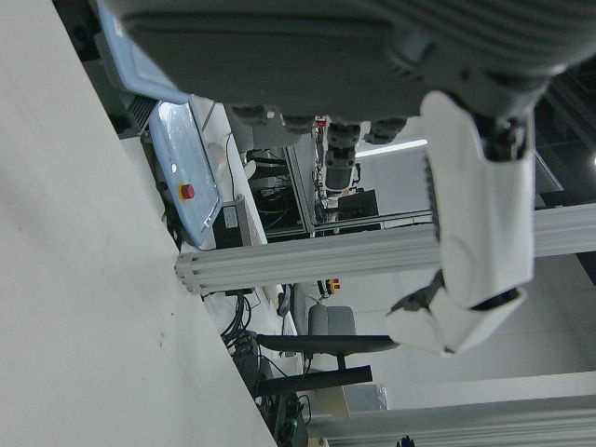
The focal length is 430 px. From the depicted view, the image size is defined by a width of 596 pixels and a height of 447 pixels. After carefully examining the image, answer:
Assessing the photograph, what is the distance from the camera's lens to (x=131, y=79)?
548 millimetres

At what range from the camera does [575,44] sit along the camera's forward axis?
0.065m

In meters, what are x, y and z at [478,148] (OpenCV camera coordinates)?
(0.036, -0.015, 0.086)

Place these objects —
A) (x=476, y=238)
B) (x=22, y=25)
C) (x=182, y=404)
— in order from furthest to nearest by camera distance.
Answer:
(x=182, y=404) > (x=22, y=25) > (x=476, y=238)

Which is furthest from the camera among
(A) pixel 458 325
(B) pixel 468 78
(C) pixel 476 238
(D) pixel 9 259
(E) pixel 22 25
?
(E) pixel 22 25

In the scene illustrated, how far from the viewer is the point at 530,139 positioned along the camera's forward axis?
88 mm

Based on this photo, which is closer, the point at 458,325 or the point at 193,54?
the point at 193,54

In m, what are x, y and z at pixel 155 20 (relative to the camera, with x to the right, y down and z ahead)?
(-0.027, -0.038, 0.081)

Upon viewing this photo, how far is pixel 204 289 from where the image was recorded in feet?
2.196

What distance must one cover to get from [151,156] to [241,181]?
1.800 ft

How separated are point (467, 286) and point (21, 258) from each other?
383mm

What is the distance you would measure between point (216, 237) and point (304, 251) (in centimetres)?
46.9

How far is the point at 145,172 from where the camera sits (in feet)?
2.421

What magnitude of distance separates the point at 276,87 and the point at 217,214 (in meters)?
0.886

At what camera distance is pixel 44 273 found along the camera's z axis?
1.287 ft

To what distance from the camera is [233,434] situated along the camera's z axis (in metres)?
0.805

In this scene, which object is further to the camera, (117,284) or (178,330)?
(178,330)

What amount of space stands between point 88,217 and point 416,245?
0.416 m

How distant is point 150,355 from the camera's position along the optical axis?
55.3cm

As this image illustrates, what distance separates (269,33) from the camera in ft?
0.262

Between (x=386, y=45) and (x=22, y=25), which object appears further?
(x=22, y=25)

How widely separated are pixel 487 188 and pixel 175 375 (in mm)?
609

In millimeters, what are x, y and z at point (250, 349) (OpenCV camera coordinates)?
(-119, 308, 1036)
